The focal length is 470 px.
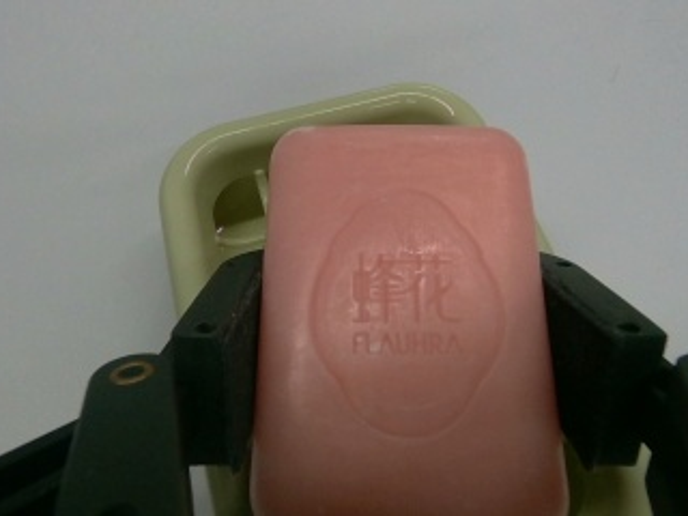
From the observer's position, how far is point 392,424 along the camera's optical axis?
0.212ft

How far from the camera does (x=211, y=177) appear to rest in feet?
0.386

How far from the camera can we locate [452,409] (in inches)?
2.56

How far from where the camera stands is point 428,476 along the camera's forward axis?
0.064 metres

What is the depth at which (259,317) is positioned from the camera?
7.7 centimetres

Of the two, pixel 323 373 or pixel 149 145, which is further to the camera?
pixel 149 145

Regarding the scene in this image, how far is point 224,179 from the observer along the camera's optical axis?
0.397 feet

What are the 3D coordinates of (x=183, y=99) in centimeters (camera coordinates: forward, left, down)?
(16.0, 5.5, -5.5)

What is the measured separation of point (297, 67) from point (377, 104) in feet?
0.190

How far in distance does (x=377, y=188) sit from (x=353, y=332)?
23 mm

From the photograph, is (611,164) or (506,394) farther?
(611,164)

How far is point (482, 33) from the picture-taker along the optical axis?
0.174m

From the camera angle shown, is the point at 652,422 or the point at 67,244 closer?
the point at 652,422

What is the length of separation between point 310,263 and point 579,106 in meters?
0.137

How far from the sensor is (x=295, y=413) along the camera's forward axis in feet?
0.219

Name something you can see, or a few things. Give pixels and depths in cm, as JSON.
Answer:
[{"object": "pale green dish", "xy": [201, 183], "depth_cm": 11.5}, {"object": "pink soap bar", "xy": [403, 323], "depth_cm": 6.7}]

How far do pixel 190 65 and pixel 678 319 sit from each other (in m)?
0.178

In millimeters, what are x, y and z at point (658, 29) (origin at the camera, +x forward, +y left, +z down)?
(177, -120, -88)
